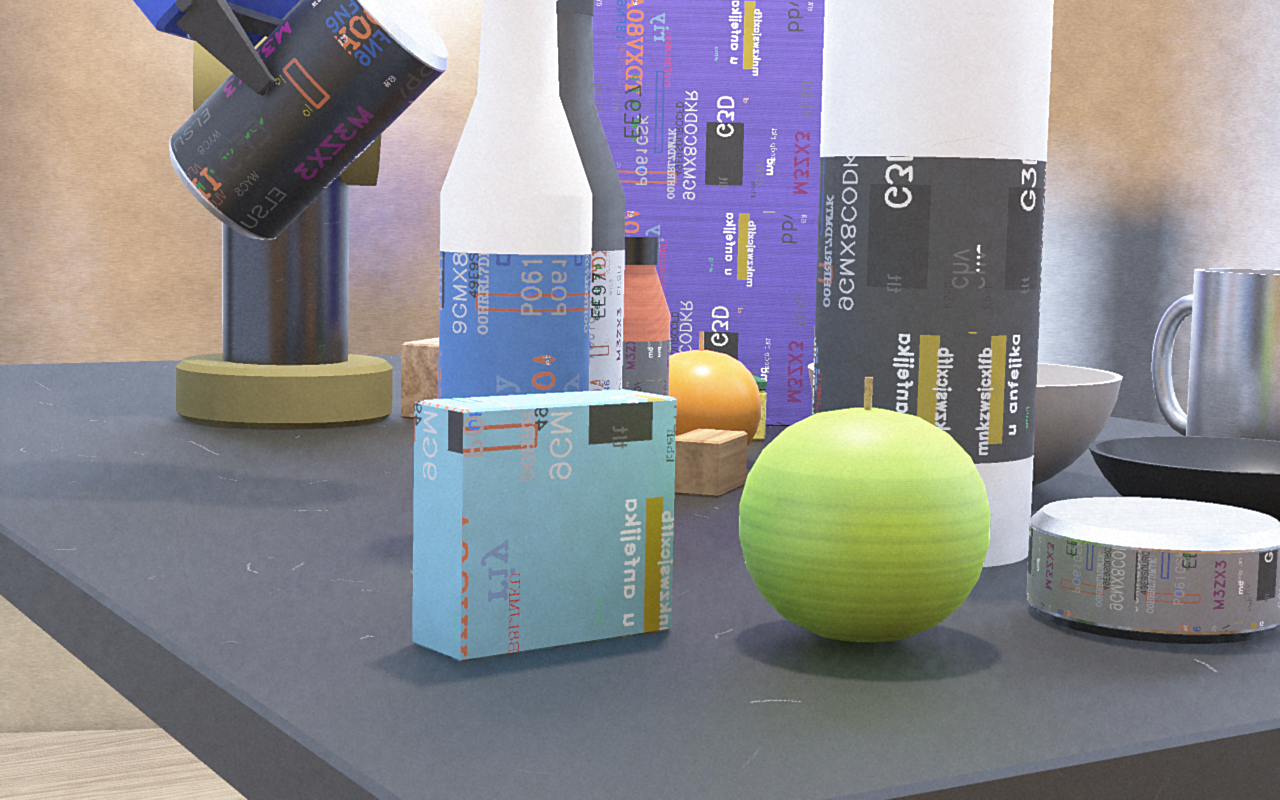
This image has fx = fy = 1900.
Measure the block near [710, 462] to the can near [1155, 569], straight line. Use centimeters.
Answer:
31.0 cm
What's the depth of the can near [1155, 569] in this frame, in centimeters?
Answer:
59.9 cm
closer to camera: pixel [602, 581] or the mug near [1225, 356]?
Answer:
pixel [602, 581]
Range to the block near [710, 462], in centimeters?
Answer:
87.9 cm
